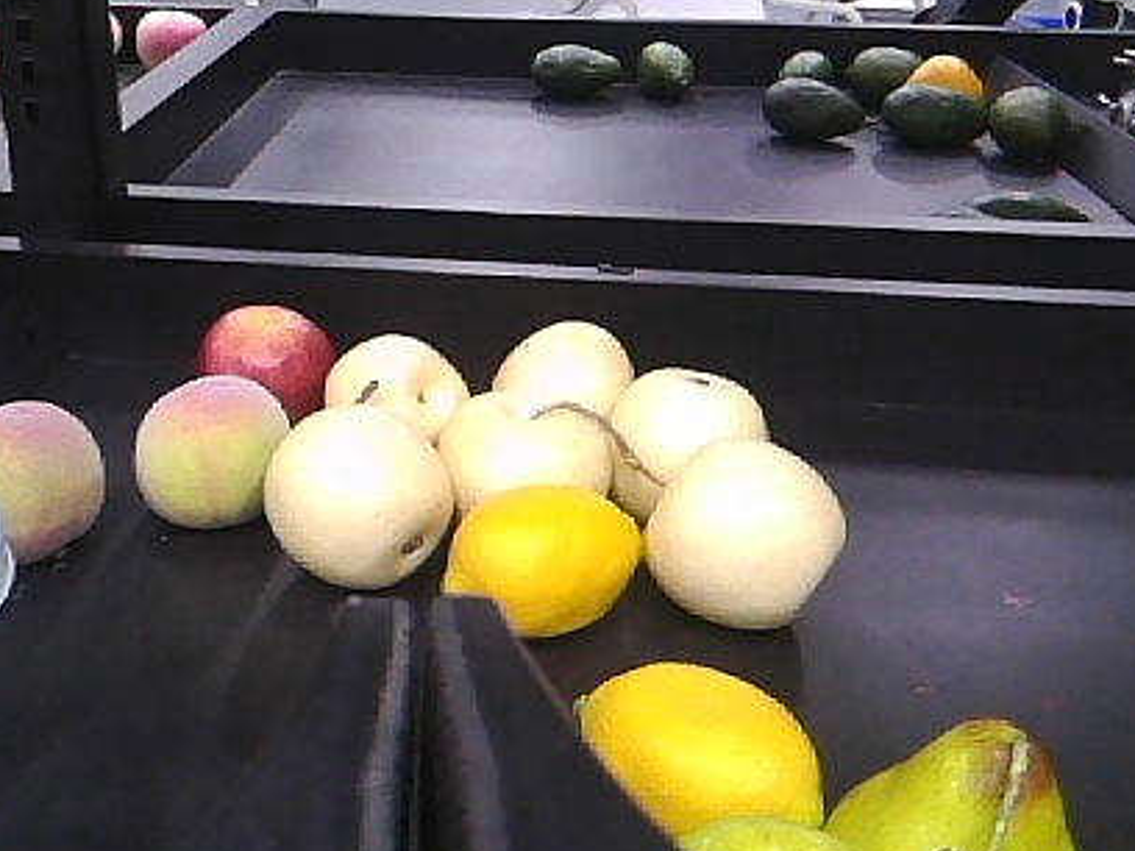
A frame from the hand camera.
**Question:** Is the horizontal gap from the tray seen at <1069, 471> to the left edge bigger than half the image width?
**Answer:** Yes

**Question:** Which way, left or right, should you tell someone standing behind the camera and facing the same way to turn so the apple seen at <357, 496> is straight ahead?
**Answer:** Left

